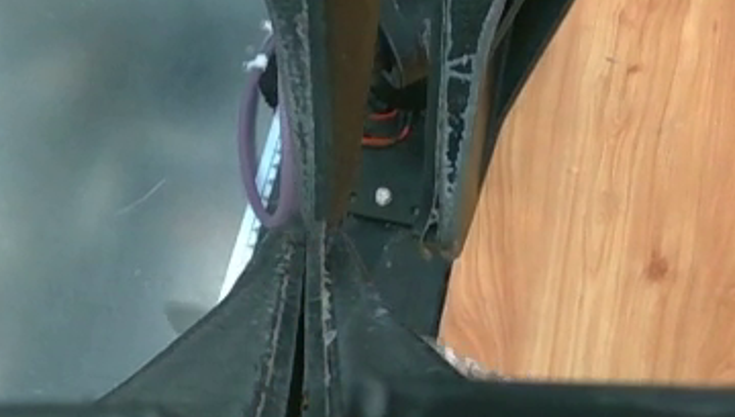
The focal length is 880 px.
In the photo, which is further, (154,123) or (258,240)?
(154,123)

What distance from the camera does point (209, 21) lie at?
1.985 ft

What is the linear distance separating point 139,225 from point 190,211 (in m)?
0.034

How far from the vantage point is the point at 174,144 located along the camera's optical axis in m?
0.575

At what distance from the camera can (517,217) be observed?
54.1cm

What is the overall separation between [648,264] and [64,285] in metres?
0.355

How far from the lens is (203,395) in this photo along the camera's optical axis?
0.262 ft

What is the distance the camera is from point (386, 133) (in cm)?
55.2

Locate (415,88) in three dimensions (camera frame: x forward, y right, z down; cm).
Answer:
(52.2, 2.8, -7.2)

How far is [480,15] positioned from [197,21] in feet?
1.644

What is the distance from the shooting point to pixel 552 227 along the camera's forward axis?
538mm

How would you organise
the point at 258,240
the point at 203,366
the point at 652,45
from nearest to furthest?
the point at 203,366
the point at 258,240
the point at 652,45

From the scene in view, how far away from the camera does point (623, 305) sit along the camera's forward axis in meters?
0.519

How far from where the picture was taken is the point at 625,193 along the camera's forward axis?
1.777 feet

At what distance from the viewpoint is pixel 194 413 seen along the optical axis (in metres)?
0.074

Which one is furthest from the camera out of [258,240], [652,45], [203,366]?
[652,45]

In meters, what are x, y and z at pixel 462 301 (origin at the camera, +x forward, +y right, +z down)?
(0.527, 0.055, 0.054)

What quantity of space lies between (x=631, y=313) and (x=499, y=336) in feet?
0.250

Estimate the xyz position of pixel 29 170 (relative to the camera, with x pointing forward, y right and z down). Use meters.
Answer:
(0.577, -0.229, -0.026)

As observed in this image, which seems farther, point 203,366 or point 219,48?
point 219,48

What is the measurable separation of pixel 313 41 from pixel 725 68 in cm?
48.5

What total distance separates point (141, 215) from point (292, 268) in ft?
1.500

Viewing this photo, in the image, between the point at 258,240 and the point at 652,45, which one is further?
the point at 652,45
